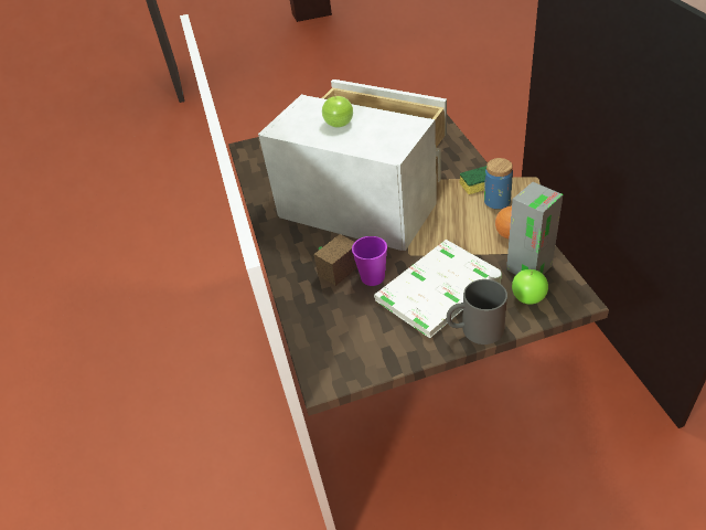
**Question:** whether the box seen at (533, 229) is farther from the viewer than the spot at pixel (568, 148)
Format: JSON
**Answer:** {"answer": false}

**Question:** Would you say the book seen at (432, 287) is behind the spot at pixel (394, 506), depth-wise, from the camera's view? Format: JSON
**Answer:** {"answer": false}

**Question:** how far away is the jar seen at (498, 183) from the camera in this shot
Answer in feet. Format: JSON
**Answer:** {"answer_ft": 4.9}

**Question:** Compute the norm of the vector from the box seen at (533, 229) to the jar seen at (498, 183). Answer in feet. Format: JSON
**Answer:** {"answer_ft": 0.9}

